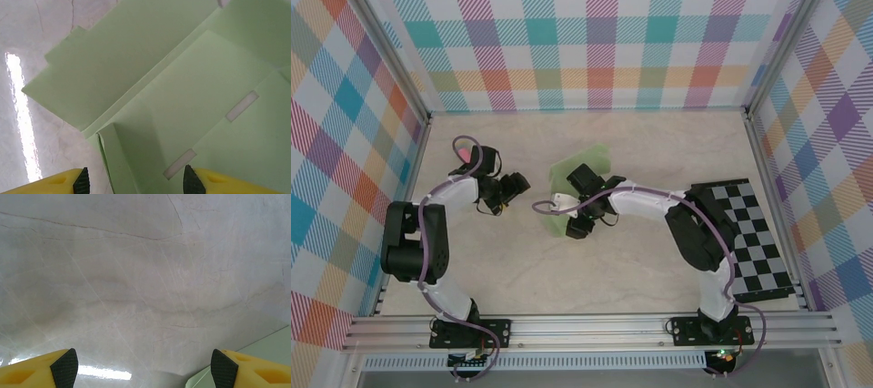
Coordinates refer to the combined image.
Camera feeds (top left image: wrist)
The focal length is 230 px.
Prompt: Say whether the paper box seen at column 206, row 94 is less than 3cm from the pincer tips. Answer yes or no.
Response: No.

